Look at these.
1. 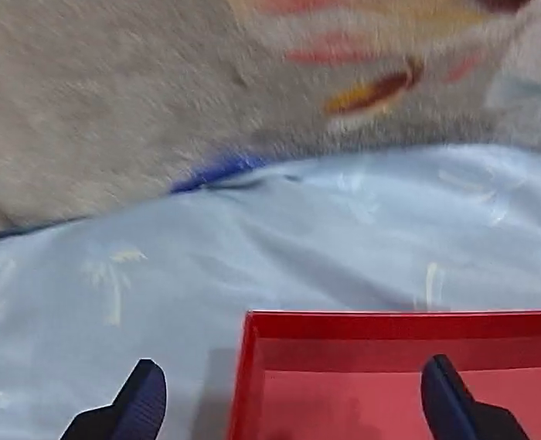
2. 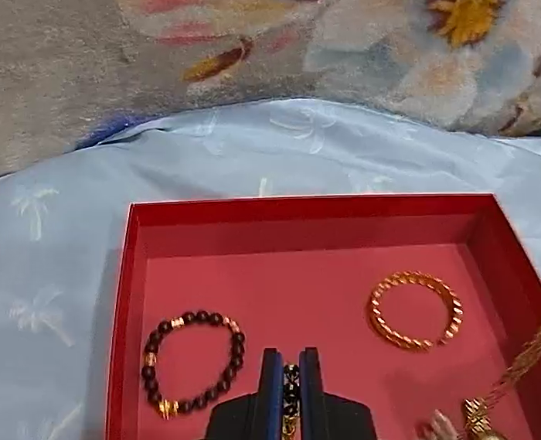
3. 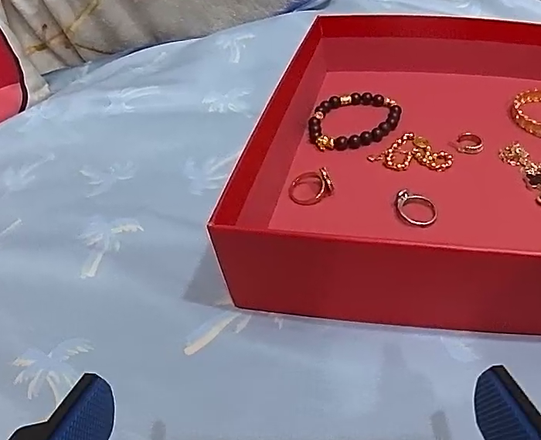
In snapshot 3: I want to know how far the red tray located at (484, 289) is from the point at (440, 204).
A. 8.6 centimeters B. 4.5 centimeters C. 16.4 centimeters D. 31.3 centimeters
A. 8.6 centimeters
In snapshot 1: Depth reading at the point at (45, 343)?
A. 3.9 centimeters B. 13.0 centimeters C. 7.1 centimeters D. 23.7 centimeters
D. 23.7 centimeters
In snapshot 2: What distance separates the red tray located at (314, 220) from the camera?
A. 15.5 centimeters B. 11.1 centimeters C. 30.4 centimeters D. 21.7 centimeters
C. 30.4 centimeters
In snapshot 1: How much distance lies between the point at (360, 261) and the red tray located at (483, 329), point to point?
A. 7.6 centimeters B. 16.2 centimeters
A. 7.6 centimeters
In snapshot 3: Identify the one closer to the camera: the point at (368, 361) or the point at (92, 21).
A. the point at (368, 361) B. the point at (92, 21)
A. the point at (368, 361)
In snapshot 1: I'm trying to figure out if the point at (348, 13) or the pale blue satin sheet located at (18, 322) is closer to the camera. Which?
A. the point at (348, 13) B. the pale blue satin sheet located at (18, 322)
A. the point at (348, 13)
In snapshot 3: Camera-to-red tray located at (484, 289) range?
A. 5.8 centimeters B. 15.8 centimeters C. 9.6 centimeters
B. 15.8 centimeters
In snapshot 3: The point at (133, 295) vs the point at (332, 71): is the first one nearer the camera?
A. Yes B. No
A. Yes
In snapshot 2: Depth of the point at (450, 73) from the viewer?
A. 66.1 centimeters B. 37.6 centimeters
B. 37.6 centimeters
